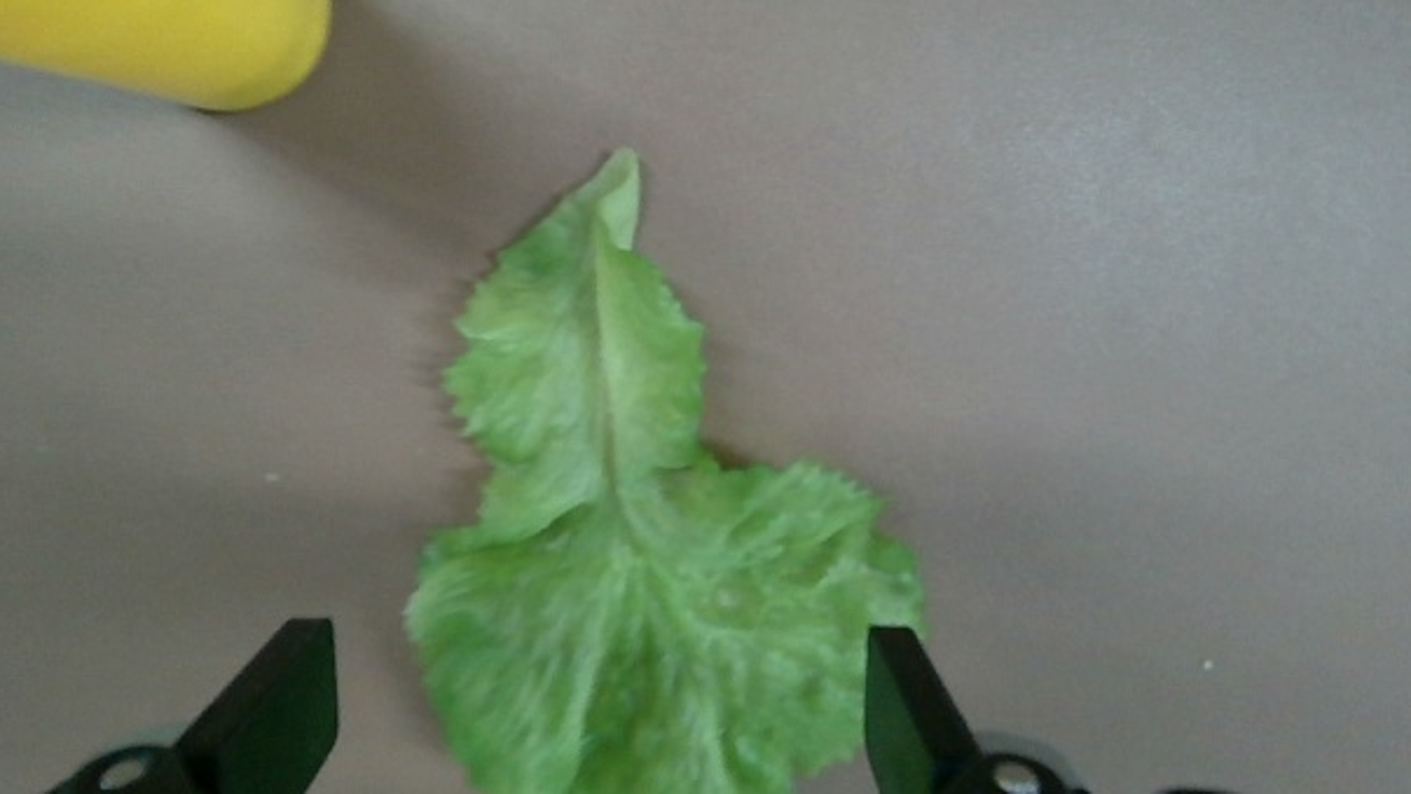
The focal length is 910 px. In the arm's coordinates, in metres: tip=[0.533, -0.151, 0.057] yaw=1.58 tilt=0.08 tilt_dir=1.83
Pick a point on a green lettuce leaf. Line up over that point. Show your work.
Green lettuce leaf: pixel (639, 638)
Going straight down, the gripper lands at: (605, 556)
Gap right in the picture ≈ 0.008 m
Gap up in the picture ≈ -0.022 m
Picture right, in the arm's axes = (cos(yaw), sin(yaw)) = (cos(1.58), sin(1.58)) = (-0.009, 1.000)
Picture up, in the arm's axes = (-sin(yaw), cos(yaw)) = (-1.000, -0.009)
Move = gap right * picture right + gap up * picture up = 0.008 * (-0.009, 1.000) + (-0.022) * (-1.000, -0.009) = (0.022, 0.008) m
Goal = tip + move = (0.533, -0.151) + (0.022, 0.008) = (0.555, -0.143) m
Length of the move = sqrt(0.022^2 + 0.008^2) = 0.023 m
Lined up already (within 0.02 m)? 0.023 >= 0.02, so no
